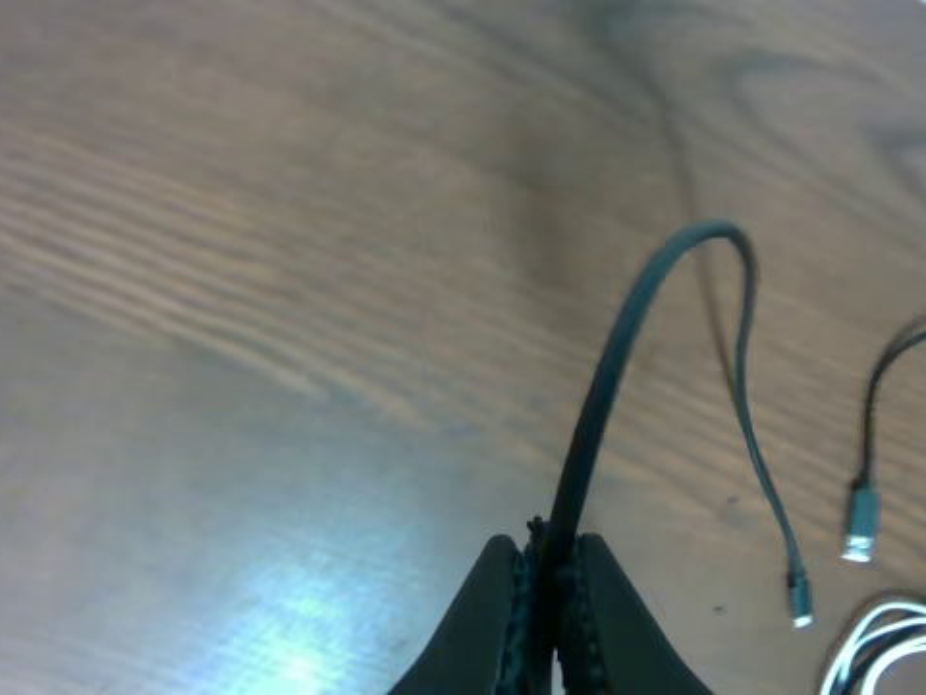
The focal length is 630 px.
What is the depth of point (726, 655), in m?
0.343
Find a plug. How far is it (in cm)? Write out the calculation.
Pixel: (865, 500)
Opposite edges: (857, 560), (866, 485)
Size in the image = √((866 − 857)² + (560 − 485)²) = 76 px
True size ≈ 4.3 cm
Depth = focal length × true size / size in the image = 630 × 4.3 / 76 = 35.6 cm
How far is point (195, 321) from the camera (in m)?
0.314
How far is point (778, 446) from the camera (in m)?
0.358
